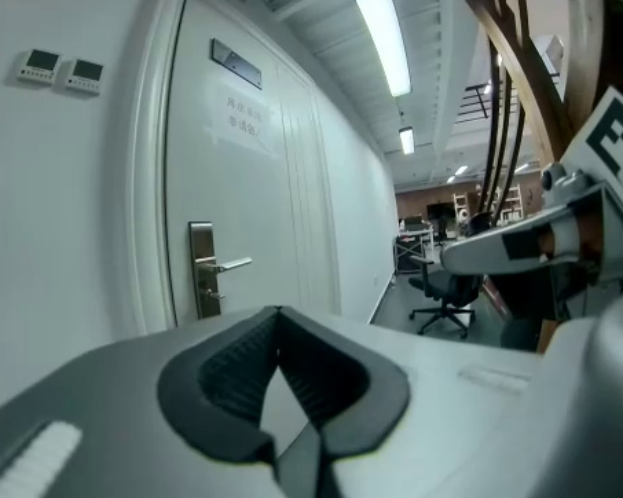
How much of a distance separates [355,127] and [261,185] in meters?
1.937

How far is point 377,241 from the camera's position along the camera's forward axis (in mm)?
2527

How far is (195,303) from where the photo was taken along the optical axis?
0.482 metres

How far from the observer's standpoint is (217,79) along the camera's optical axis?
0.500 m

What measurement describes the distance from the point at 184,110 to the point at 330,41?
60.08 inches

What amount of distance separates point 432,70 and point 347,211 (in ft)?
5.859

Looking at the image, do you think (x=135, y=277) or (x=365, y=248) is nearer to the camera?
(x=135, y=277)

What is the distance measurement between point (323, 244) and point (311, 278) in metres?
0.223

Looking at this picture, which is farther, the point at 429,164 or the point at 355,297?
the point at 429,164

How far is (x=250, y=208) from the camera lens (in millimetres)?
659

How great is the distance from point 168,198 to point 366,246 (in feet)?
5.968

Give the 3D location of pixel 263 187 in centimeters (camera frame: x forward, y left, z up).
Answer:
(71.4, 17.3, 22.1)

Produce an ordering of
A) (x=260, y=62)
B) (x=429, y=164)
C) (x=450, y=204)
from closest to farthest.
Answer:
(x=260, y=62) < (x=429, y=164) < (x=450, y=204)

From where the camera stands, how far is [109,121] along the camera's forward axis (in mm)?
259

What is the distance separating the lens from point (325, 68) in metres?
1.469

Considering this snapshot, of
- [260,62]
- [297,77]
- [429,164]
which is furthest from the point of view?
[429,164]

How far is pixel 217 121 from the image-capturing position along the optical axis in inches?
20.45

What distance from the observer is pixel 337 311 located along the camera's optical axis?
1.275 meters

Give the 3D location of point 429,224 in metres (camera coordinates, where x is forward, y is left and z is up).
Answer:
(4.765, -2.861, 0.498)

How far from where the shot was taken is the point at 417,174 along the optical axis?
446.2 centimetres

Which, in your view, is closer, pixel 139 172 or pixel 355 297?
pixel 139 172

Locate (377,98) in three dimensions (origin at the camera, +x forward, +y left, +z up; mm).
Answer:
(2055, -853, 1749)

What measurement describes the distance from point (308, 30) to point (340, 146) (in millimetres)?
946
